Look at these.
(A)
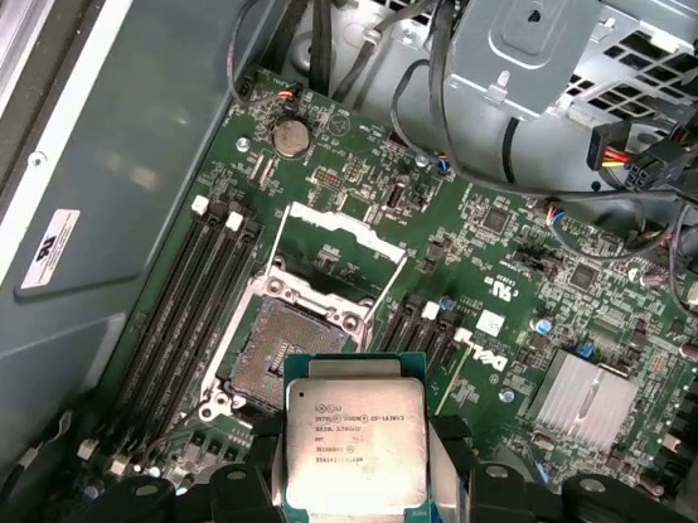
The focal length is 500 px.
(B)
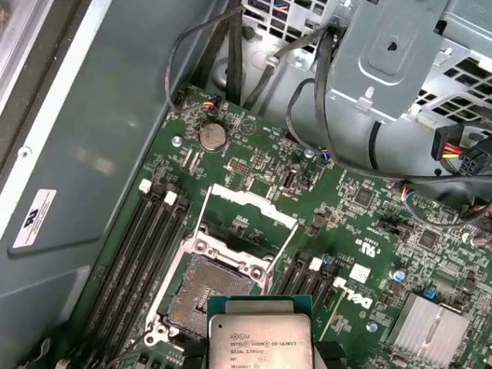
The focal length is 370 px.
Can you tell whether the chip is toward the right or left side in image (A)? right
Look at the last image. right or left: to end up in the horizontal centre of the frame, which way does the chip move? left
